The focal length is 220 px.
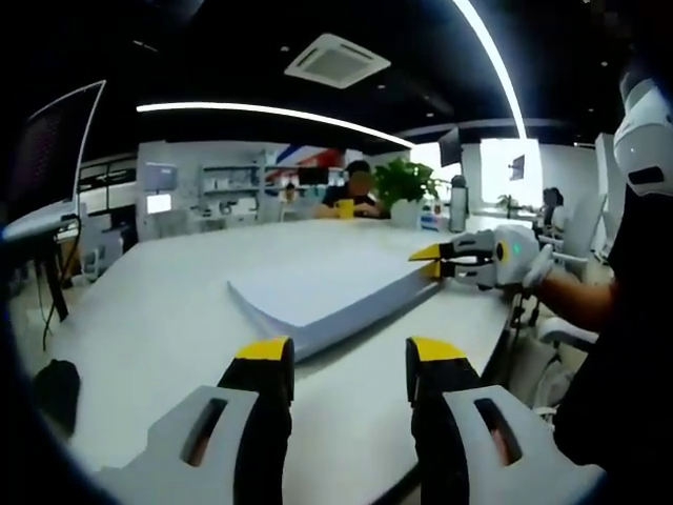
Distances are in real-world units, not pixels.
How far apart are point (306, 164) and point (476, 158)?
4546 mm

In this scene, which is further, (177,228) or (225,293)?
(177,228)

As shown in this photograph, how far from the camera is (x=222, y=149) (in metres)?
4.352

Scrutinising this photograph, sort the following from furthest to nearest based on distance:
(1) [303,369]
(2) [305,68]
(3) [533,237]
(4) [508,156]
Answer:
(4) [508,156], (2) [305,68], (3) [533,237], (1) [303,369]

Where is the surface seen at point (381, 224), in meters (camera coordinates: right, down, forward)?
(0.170, -0.111, 1.093)

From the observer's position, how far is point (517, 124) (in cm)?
311.6

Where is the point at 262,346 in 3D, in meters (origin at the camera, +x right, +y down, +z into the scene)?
(-0.040, 0.047, 0.092)

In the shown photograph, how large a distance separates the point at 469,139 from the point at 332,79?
4.332 metres

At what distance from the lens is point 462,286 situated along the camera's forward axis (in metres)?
0.309

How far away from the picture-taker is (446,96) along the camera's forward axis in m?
3.125

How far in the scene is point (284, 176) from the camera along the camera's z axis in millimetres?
5289

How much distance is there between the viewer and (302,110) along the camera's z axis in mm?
3824

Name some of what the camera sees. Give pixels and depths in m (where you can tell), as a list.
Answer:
- yellow cup [343, 207]: 1.350 m
- potted plant [396, 184]: 0.905 m
- monitor [47, 158]
- white table [147, 326]
- dark flask [459, 201]: 0.789 m

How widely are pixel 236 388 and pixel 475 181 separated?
6.110 meters

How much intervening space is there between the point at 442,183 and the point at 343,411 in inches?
39.50

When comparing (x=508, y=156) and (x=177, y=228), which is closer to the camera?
(x=177, y=228)

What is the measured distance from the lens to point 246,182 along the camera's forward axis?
490.5 centimetres

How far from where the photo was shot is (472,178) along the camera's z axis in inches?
193.87
